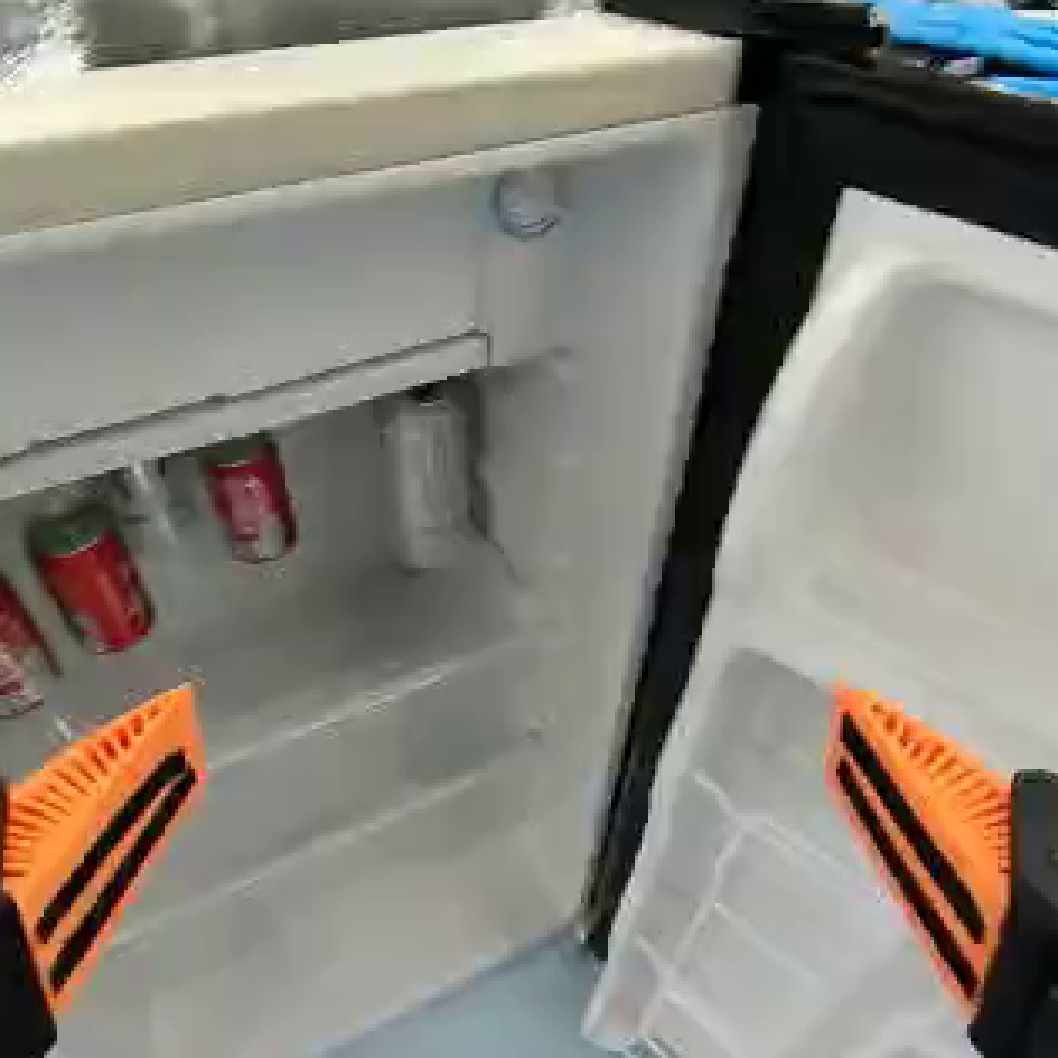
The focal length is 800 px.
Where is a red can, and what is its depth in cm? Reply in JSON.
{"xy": [82, 559], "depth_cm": 51.5}
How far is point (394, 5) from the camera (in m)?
0.271
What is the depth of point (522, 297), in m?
0.394
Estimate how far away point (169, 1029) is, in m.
0.728
